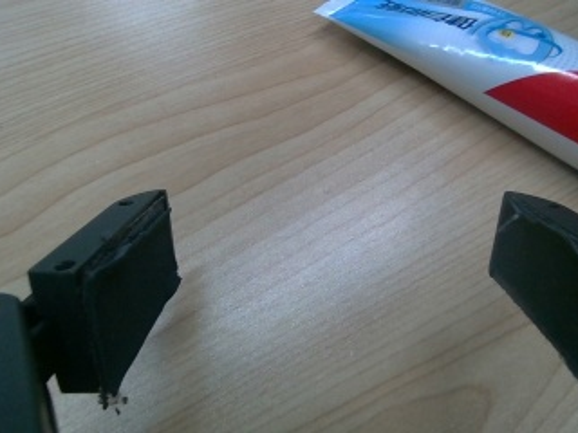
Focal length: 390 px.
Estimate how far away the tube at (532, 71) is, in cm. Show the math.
True span ≈ 3.7 cm
Endpoints: (502, 123), (556, 31)
Span in the image = √((556 - 502)² + (123 - 31)²) = 107 px
Depth = focal length · true span / span in the image = 390 · 3.7 / 107 = 13.5 cm
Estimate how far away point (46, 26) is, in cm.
16.1
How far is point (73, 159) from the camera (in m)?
0.133
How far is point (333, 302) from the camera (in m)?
0.118
